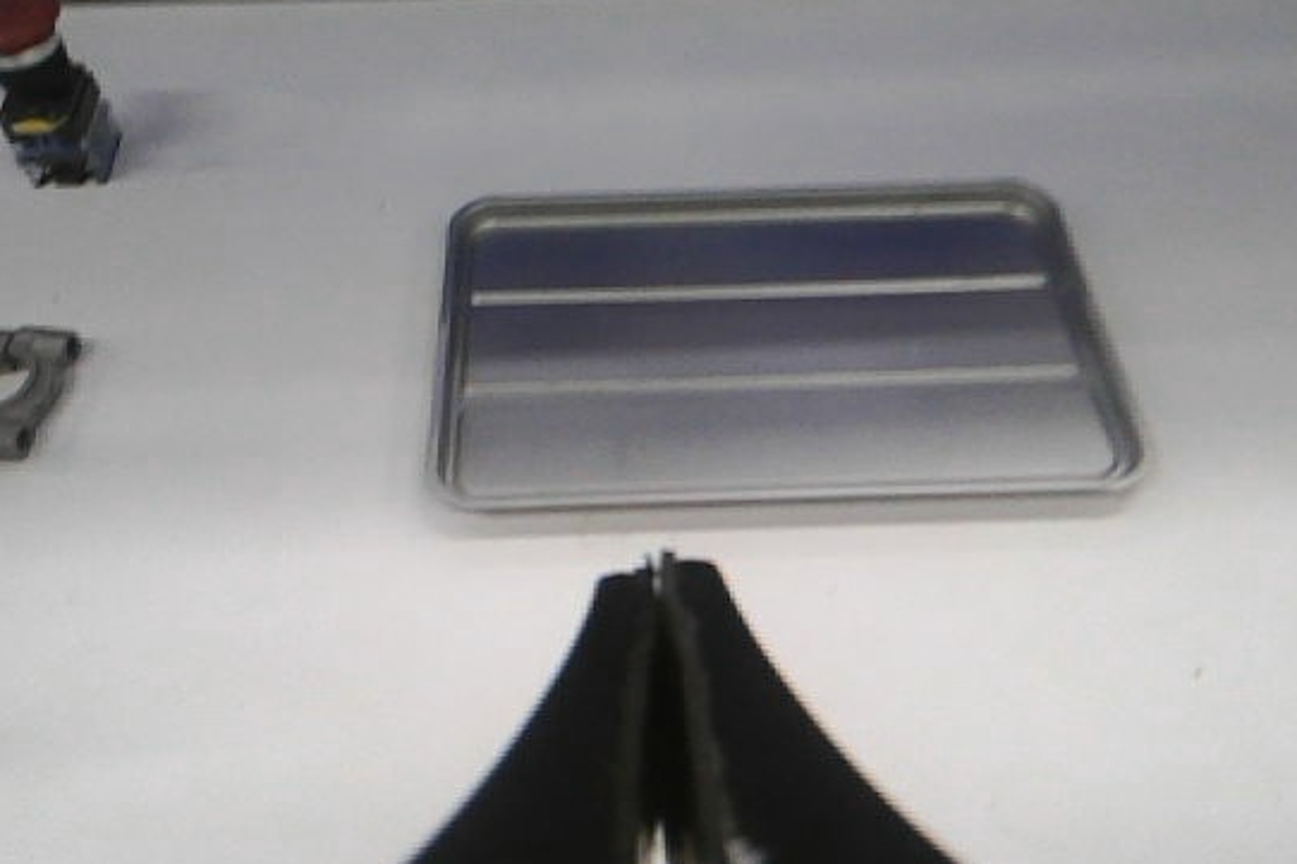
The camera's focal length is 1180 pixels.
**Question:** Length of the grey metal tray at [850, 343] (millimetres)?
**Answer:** It's 236 millimetres long.

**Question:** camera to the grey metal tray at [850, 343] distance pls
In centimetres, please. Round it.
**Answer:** Somewhere near 42 centimetres.

